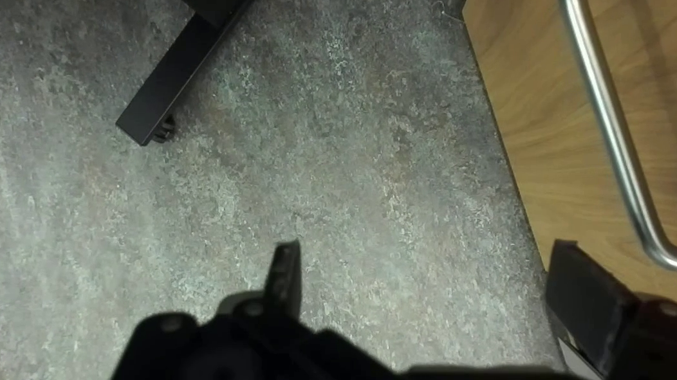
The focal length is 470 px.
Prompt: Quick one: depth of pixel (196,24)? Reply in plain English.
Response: Its depth is about 87.0 cm.

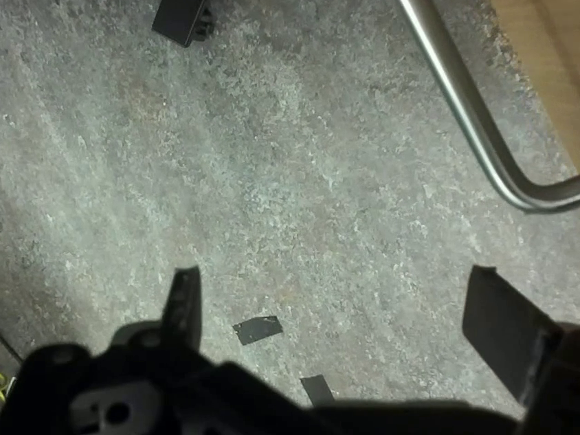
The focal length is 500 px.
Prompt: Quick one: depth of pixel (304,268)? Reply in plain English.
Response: Its depth is about 98.9 cm.

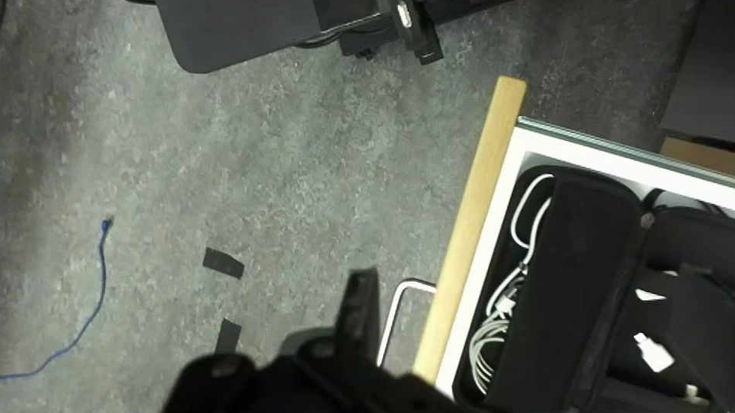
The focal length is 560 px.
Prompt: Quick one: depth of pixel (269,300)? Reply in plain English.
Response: Its depth is about 135.5 cm.

